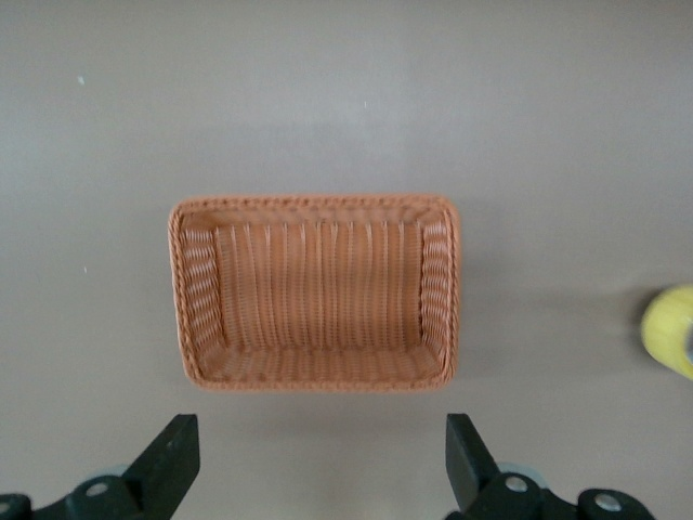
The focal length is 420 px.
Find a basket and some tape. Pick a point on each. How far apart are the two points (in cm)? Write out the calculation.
Basket: at (315, 206), depth ≈ 48.6 cm
Tape: at (671, 330), depth ≈ 50.3 cm
Gap in the image plane ≈ 45.4 cm
Depth gap = 50.3 - 48.6 = 1.7 cm
Straight-line distance = √(gap in the image plane² + depth gap²) = √(45.4² + 1.7²) = 45.4 cm
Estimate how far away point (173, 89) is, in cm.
51.2
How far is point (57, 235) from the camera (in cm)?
54.8
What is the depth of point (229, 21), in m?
0.497
